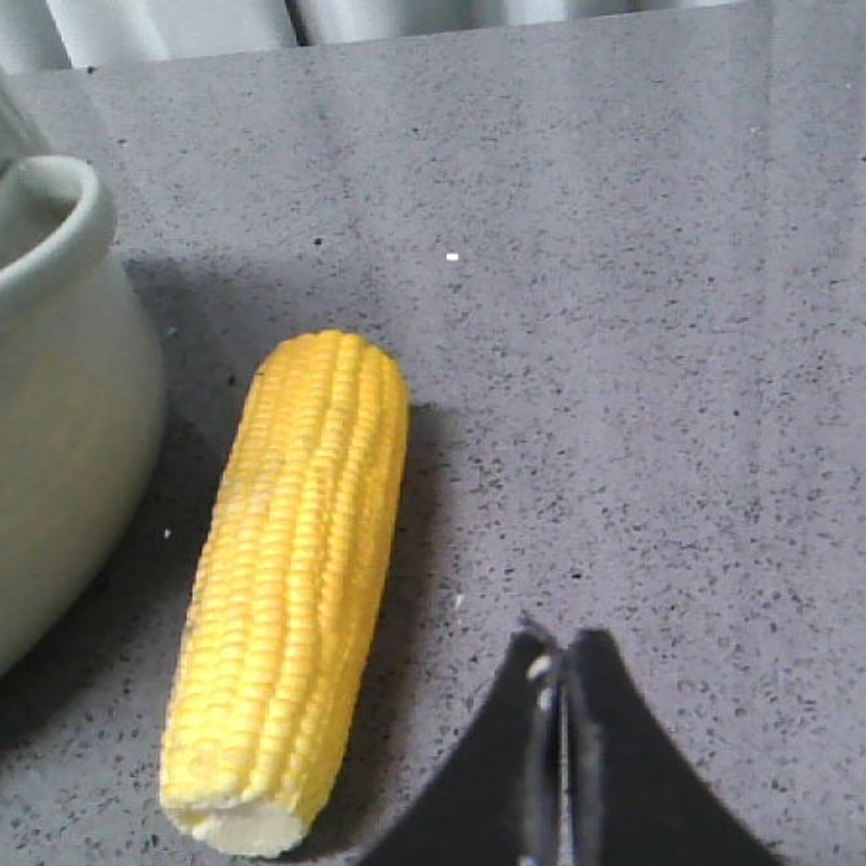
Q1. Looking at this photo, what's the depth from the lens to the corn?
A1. Approx. 238mm.

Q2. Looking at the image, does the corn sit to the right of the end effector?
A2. No.

